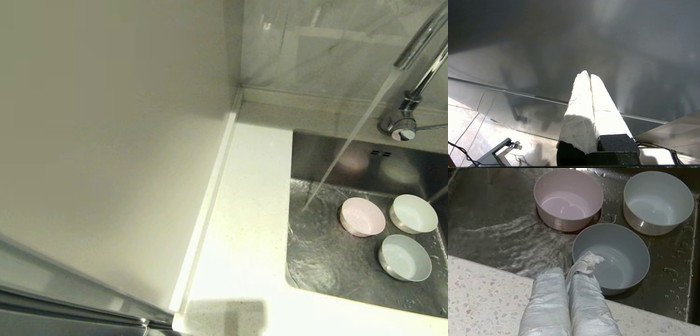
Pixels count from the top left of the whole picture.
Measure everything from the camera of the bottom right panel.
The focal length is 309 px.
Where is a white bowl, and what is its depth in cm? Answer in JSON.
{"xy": [657, 201], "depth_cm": 56.8}
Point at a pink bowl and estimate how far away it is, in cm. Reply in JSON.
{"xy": [568, 199], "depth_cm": 57.5}
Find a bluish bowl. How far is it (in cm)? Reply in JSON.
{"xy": [611, 253], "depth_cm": 51.7}
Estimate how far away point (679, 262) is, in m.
0.52
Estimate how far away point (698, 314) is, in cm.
46.2
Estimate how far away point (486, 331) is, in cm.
23.1
